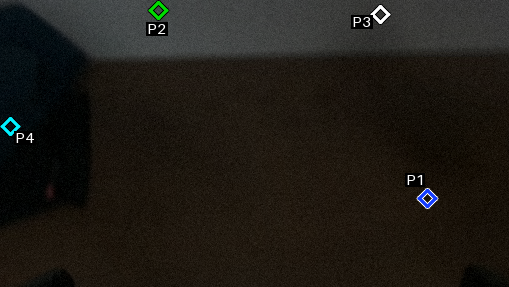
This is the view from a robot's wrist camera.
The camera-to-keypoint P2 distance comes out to 61.0 cm.
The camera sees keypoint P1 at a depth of 68.6 cm.
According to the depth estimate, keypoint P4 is 43.7 cm from the camera.
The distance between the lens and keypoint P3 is 73.8 cm.
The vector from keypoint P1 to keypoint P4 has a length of 62.5 cm.
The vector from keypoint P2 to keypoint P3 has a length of 40.2 cm.
